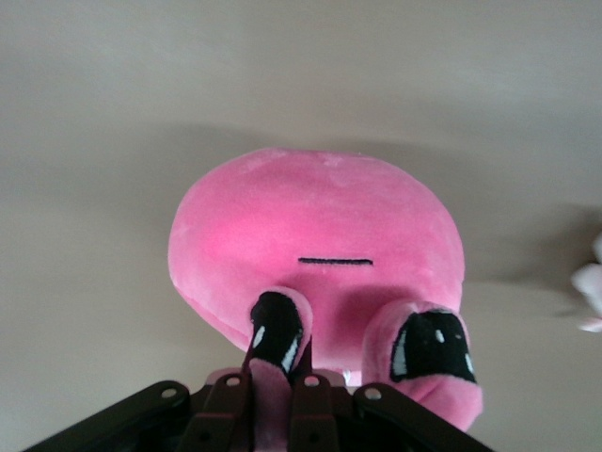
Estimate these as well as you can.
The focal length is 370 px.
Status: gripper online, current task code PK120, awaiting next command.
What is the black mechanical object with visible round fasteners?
A robotic gripper.
How far into the scene is the surface at (x=423, y=146), counting from the camera (mm)? Number only.
408
The pink toy at (x=320, y=236) vs the surface at (x=166, y=198): is the first one farther from the camera? Reply YES or NO.
NO
Tell me which of the surface at (x=352, y=330) and the surface at (x=571, y=321) is more distant from the lens.
surface at (x=571, y=321)
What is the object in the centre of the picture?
It is a pink plush toy.
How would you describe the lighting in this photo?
The lighting is rather dim and uneven, with soft shadows on the pale surface.
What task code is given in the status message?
PK120.
Which is at less depth: the surface at (x=49, y=44) or the surface at (x=429, y=318)?
surface at (x=429, y=318)
